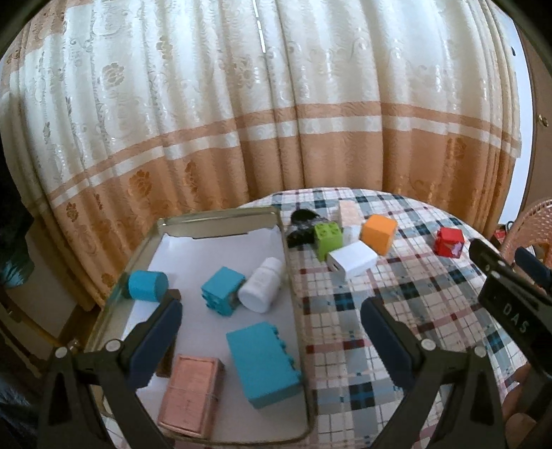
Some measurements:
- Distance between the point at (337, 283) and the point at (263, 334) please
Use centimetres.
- About 12.1 centimetres apart.
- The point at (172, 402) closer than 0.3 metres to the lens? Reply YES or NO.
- YES
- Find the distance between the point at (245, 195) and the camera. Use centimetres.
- Depth: 51.6 centimetres.
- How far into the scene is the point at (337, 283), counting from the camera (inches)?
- The point at (337, 283) sits about 9.5 inches away.
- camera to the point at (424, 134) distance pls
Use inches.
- Looks like 18.0 inches.
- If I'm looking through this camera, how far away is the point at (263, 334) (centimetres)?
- 15.6 centimetres from the camera.
